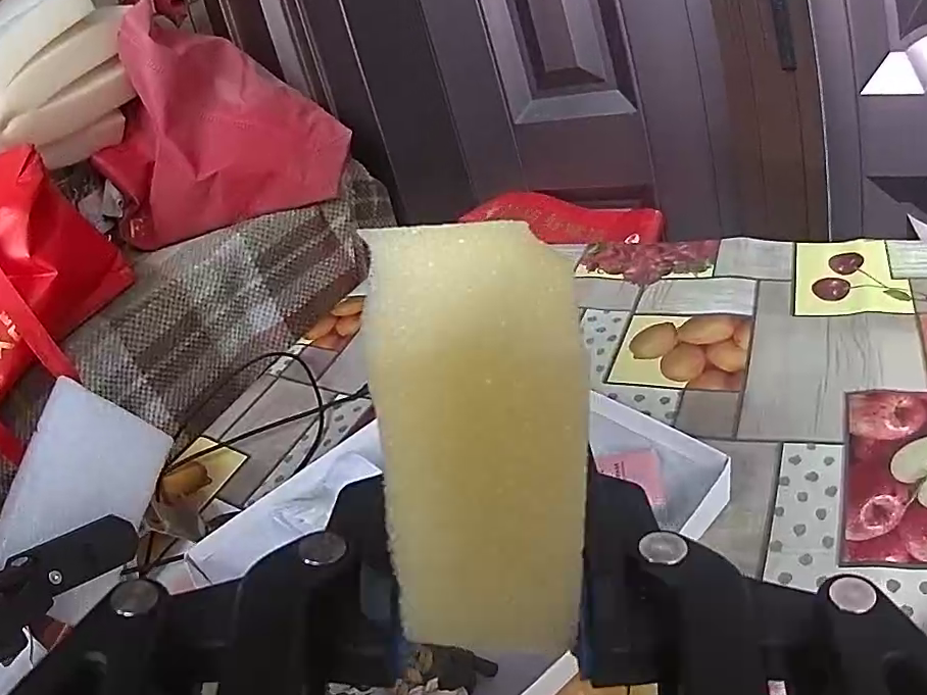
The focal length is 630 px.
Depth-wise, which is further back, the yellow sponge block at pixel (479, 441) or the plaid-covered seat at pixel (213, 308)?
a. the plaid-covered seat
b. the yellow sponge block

a. the plaid-covered seat

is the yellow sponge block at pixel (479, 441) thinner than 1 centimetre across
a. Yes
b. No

b. No

